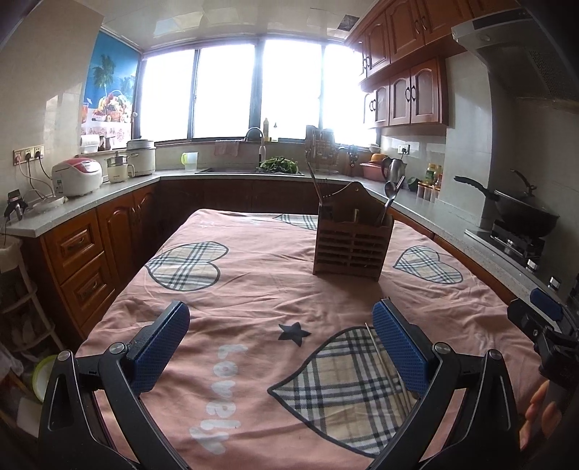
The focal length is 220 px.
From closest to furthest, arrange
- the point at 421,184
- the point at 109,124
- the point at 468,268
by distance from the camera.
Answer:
the point at 468,268 → the point at 421,184 → the point at 109,124

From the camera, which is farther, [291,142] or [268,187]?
[291,142]

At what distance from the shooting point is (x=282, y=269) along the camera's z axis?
454 mm

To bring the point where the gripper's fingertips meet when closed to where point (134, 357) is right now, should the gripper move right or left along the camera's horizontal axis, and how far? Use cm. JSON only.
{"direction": "left", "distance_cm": 5.0}

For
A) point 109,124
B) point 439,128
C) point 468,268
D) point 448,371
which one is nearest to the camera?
point 448,371

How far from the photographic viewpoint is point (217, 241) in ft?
1.819

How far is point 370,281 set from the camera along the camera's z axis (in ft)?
1.381

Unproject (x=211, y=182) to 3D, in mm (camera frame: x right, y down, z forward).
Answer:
(-475, -386, 1493)

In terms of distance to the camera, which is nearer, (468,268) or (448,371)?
(448,371)

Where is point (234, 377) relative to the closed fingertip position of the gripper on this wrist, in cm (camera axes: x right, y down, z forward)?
(-5.0, 12.5, 8.3)

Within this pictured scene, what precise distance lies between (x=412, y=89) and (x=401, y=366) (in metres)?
1.576

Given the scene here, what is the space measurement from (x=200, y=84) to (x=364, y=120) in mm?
1710

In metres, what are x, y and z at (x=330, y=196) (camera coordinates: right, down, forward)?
(0.107, -0.083, 0.446)

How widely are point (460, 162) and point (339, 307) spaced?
103.3 centimetres

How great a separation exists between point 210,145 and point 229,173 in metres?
0.636

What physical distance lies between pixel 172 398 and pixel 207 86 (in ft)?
8.236

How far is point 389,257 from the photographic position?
1.719 ft

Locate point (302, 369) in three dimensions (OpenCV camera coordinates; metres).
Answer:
(0.029, 0.158, 0.233)

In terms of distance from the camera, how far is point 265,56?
1767 mm

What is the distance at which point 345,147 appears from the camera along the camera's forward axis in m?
1.832

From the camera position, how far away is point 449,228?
628mm

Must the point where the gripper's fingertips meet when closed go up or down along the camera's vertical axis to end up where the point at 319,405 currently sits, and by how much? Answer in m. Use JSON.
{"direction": "down", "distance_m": 0.143}

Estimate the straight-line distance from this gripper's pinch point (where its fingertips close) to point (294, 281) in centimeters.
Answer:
28.5

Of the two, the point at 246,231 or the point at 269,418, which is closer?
the point at 269,418

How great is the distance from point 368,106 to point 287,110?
0.807m

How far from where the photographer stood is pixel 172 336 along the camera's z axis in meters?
0.086

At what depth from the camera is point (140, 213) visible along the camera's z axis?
1248 mm
